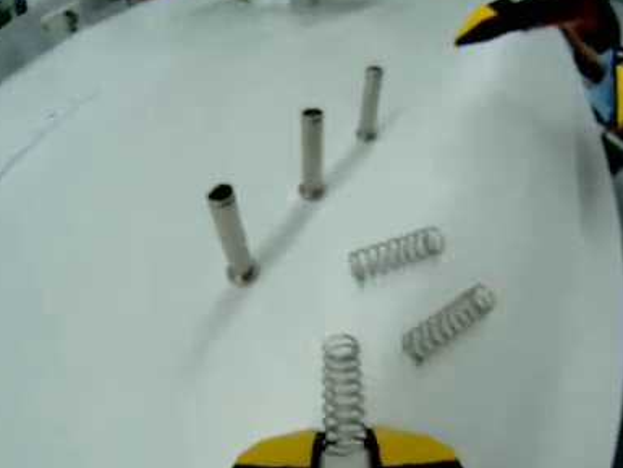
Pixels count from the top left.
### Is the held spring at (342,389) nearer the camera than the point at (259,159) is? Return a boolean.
true

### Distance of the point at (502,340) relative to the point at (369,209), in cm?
10.8

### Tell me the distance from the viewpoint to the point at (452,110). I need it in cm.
29.2

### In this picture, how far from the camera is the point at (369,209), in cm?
20.6

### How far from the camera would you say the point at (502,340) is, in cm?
14.9

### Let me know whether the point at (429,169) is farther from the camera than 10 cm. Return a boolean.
true

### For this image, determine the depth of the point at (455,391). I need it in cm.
13.5

